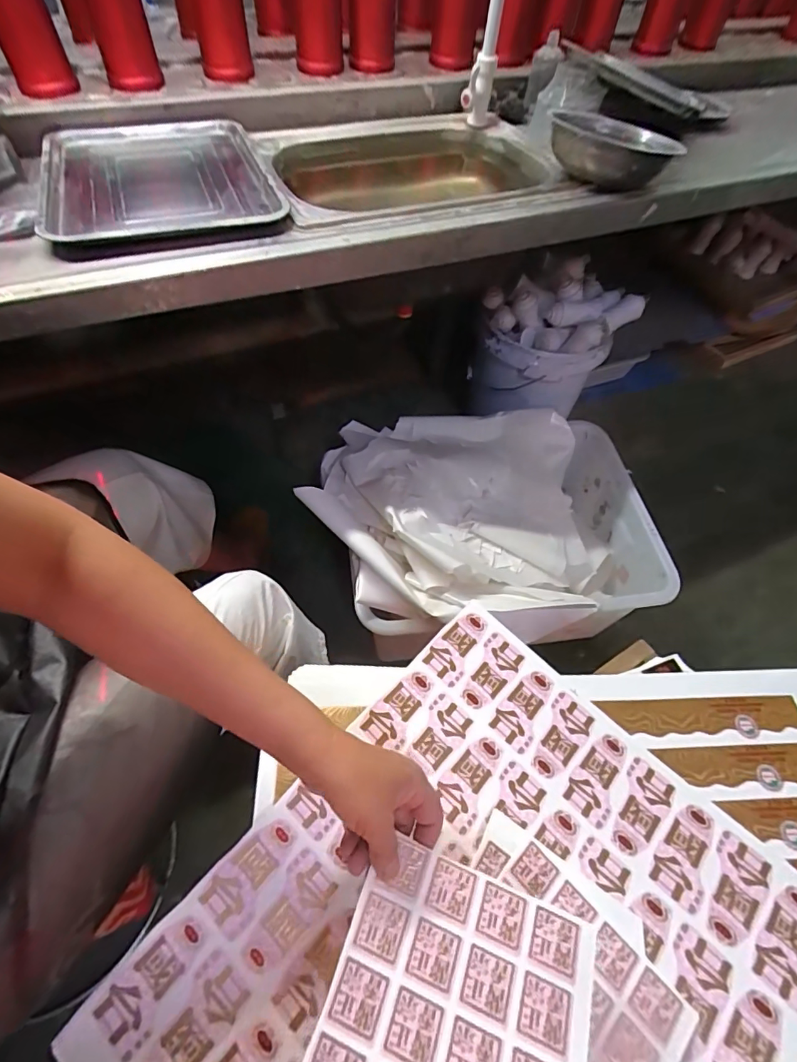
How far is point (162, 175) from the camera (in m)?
0.64
